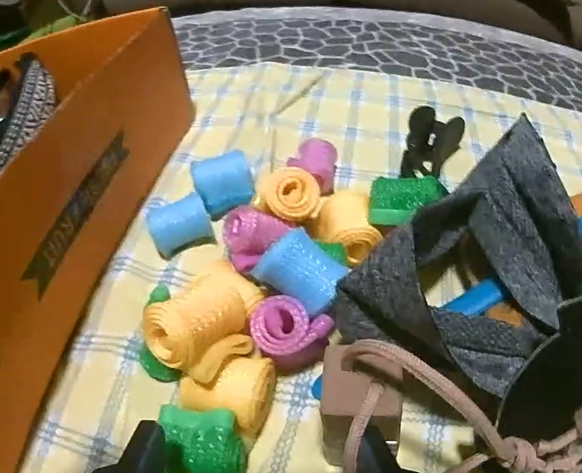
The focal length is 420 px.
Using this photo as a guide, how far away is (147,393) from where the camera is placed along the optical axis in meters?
0.15

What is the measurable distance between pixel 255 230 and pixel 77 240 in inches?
3.20

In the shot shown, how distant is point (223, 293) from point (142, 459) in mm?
68

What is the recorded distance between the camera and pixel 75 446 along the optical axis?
13.9cm

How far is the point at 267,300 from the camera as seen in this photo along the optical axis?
15.3 centimetres

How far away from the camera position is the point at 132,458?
84 millimetres

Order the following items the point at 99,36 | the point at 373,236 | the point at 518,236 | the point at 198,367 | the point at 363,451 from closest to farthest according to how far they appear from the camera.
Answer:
the point at 363,451 → the point at 198,367 → the point at 518,236 → the point at 373,236 → the point at 99,36

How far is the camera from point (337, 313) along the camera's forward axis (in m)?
0.14

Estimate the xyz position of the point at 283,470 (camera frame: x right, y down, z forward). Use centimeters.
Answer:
(-0.2, 8.4, 13.5)

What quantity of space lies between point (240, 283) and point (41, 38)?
0.864 feet

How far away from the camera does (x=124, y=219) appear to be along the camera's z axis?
0.22m

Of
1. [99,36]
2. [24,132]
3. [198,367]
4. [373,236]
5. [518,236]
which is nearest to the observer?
[198,367]

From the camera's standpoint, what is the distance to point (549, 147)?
26.8cm

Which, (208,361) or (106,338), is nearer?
(208,361)

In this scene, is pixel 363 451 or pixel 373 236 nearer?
pixel 363 451

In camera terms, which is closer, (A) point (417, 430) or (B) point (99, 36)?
(A) point (417, 430)

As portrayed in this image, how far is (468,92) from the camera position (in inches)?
12.51

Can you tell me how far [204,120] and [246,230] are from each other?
151 millimetres

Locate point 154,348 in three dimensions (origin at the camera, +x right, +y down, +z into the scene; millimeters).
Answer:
(-46, 37, 133)

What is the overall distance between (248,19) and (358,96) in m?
0.25

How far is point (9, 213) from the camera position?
127 mm

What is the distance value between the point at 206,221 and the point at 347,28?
1.114 ft

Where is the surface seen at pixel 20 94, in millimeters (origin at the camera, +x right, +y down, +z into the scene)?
(-171, -103, 223)
